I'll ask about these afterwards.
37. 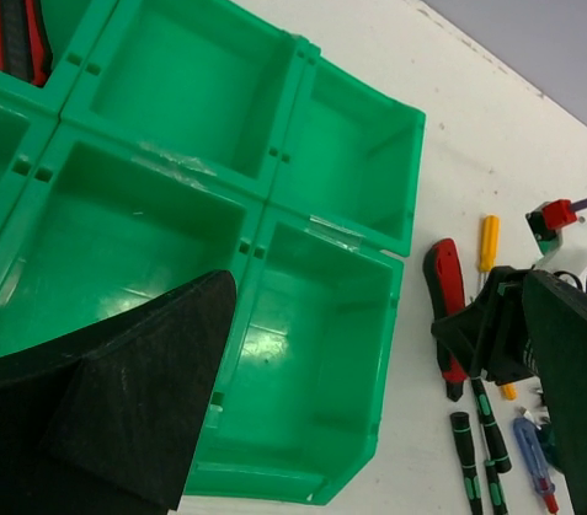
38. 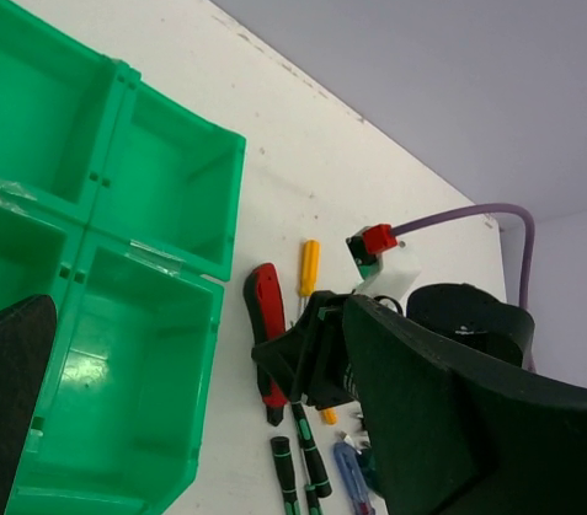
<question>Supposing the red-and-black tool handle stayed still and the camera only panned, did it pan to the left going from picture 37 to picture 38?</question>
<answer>No.</answer>
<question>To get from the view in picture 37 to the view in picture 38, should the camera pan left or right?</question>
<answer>Right.</answer>
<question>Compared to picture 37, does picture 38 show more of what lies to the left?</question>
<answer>No.</answer>
